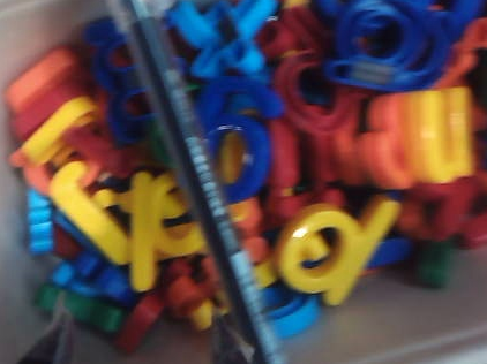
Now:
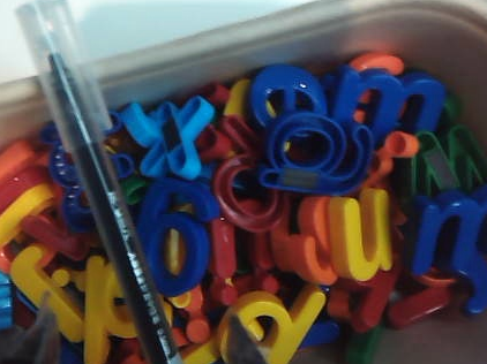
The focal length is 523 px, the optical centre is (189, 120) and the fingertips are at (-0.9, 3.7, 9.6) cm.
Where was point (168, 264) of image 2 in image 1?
[223, 173]
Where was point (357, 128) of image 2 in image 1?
[437, 15]
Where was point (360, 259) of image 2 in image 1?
[440, 160]
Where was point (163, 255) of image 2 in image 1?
[218, 163]
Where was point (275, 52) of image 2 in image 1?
out of view
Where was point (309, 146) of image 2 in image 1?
[382, 41]
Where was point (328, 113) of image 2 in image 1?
out of view
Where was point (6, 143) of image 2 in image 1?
[45, 49]
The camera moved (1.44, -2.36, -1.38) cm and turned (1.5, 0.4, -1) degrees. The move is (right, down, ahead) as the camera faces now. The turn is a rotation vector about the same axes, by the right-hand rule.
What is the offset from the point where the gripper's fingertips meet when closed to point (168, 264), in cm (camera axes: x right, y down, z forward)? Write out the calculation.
Same point in image 1: (223, 173)
Lens distortion: small
Without the rotation = (223, 173) rotated by (-1.5, -0.4, 1) degrees = (218, 187)
Parallax in y = 187 - 264 = -77 px
Pixels from centre = 187 - 120 = 67 px
Depth = (focal length * move down - pixels from centre * move ahead) / parallax = (523 * (-2.36) - 67 * (-1.38)) / (-77) = (-1234.28 - (-92.46)) / (-77) = -1141.82 / (-77) = 14.8 cm
Right of the camera = (x - centre x) * depth / focal length = (168 - 189) * 14.8 / 523 = -0.6 cm
Down from the camera = (y - centre y) * depth / focal length = (264 - 120) * 14.8 / 523 = 4.1 cm
From the fingertips = (right, down, depth) - fingertips = (-0.6, 4.1, 14.8) - (-0.9, 3.7, 9.6) = (0.3, 0.4, 5.2) cm
Is that point where the fingertips would close? no
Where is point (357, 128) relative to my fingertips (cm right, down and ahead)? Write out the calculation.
Same point in image 1: (437, 15)
Lens distortion: small
Without the rotation = (437, 15) rotated by (-1.5, -0.4, 1) degrees = (433, 34)
Parallax in y = 34 - 128 = -94 px
Pixels from centre = 34 - 120 = -86 px
Depth = (focal length * move down - pixels from centre * move ahead) / parallax = (523 * (-2.36) - (-86) * (-1.38)) / (-94) = (-1234.28 - 118.68) / (-94) = -1352.96 / (-94) = 14.4 cm
Right of the camera = (x - centre x) * depth / focal length = (357 - 189) * 14.4 / 523 = 4.6 cm
Down from the camera = (y - centre y) * depth / focal length = (128 - 120) * 14.4 / 523 = 0.2 cm
From the fingertips = (right, down, depth) - fingertips = (4.6, 0.2, 14.4) - (-0.9, 3.7, 9.6) = (5.5, -3.5, 4.8) cm
Is that point where the fingertips would close? no
